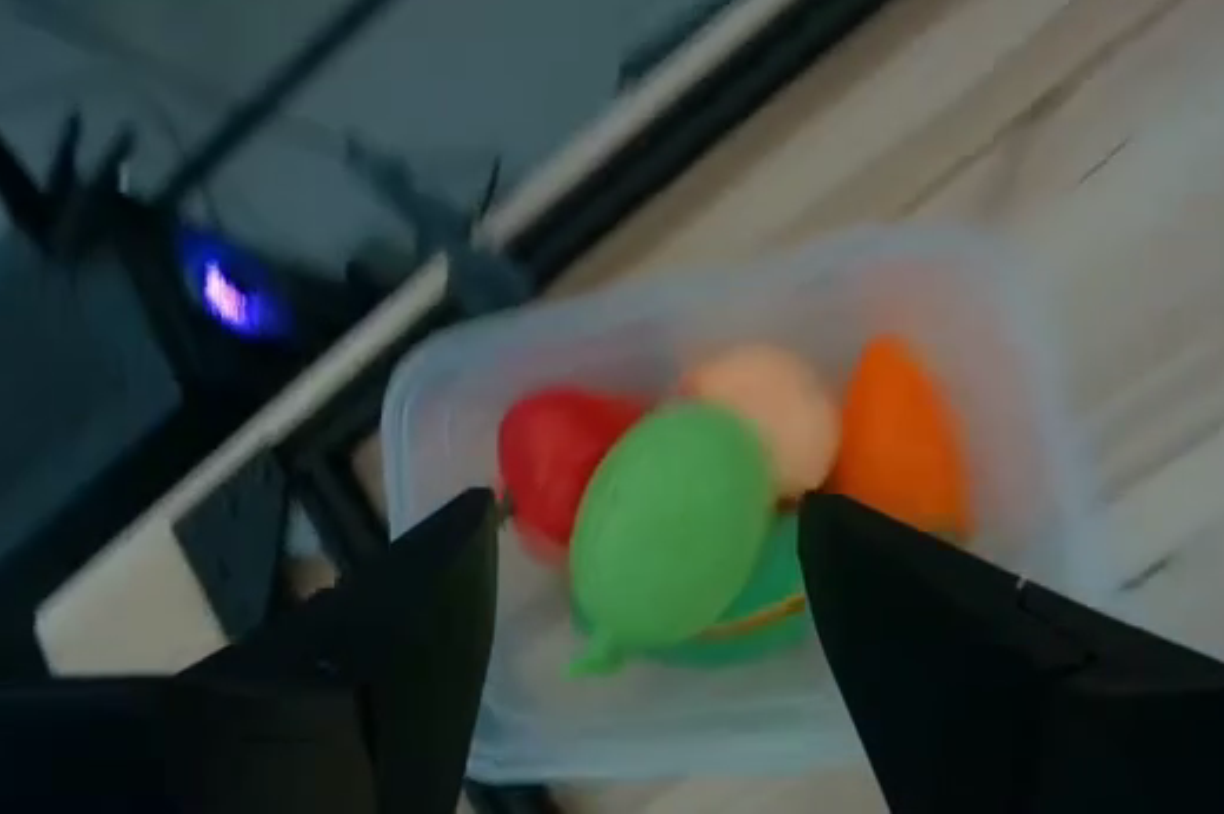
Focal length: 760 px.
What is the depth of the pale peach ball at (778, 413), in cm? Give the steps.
True size ≈ 4.9 cm
Opposite edges: (719, 353), (831, 467)
Size in the image = √((831 - 719)² + (467 - 353)²) = 160 px
Distance from the camera = focal length · true size / size in the image = 760 · 4.9 / 160 = 23.3 cm
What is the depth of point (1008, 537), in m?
0.245
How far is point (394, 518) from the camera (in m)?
0.218
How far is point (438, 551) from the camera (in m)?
0.082
